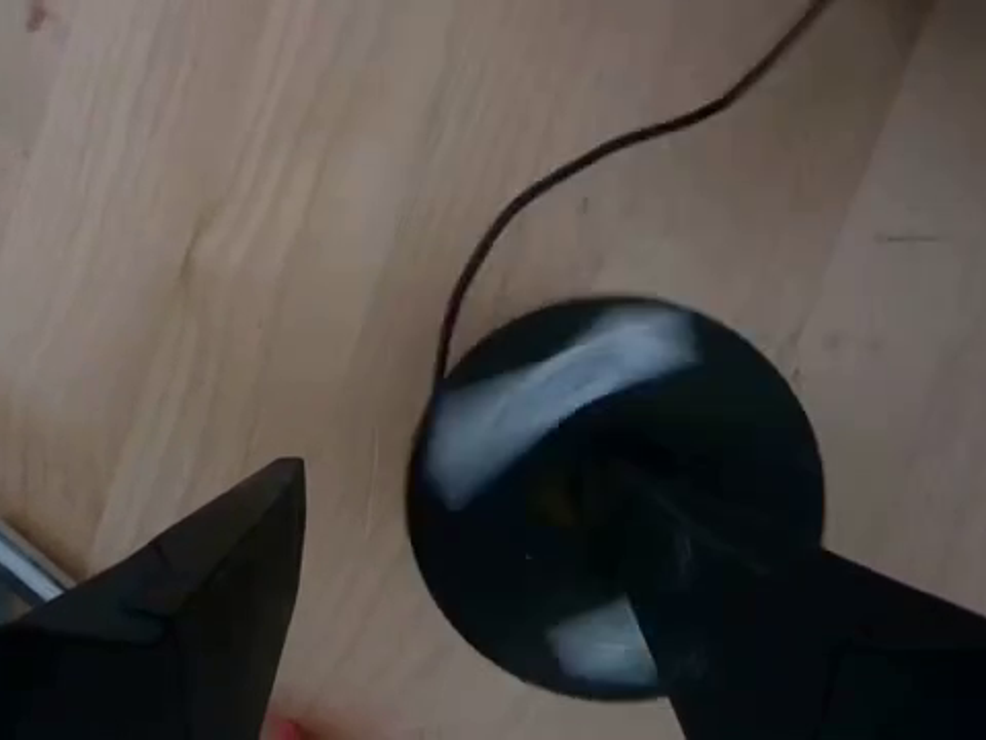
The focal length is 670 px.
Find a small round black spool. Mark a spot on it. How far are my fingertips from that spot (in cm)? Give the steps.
Where the fingertips would meet: at (461, 491), depth ≈ 11.0 cm
Small round black spool: at (524, 556), depth ≈ 12.2 cm
Ahead = object depth - fingertip depth = 12.2 - 11.0 = 1.2 cm
Right of the fingertips ≈ 1.3 cm
Down from the fingertips ≈ 1.4 cm
Distance = sqrt(ahead^2 + right^2 + down^2) = sqrt(1.2^2 + 1.3^2 + 1.4^2) = 2.3 cm
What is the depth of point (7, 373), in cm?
15.5
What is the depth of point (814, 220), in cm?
13.5
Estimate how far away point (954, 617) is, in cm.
6.0
